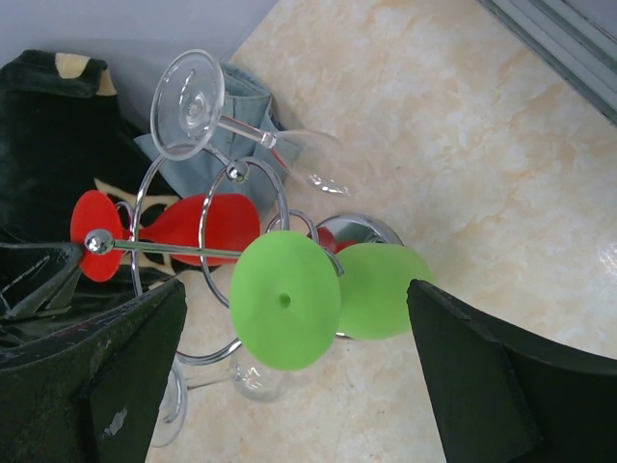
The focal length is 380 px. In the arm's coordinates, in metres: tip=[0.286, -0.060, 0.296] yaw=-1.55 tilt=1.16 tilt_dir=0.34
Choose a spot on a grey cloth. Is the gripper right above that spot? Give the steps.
Grey cloth: pixel (191, 176)
Going straight down, the gripper lands at: (461, 298)
Offset right in the picture ≈ -0.345 m
Offset up in the picture ≈ 0.174 m
Picture right, in the arm's axes = (cos(yaw), sin(yaw)) = (cos(-1.55), sin(-1.55)) = (0.021, -1.000)
Picture up, in the arm's axes = (-sin(yaw), cos(yaw)) = (1.000, 0.021)
Move = offset right · picture right + offset up · picture up = -0.345 · (0.021, -1.000) + 0.174 · (1.000, 0.021) = (0.167, 0.349) m
Target = tip + move = (0.286, -0.060) + (0.167, 0.349) = (0.453, 0.289) m
Length of the move = √(0.167² + 0.349²) = 0.387 m
Lined up (within 0.02 m)? 0.387 ≥ 0.02, so no
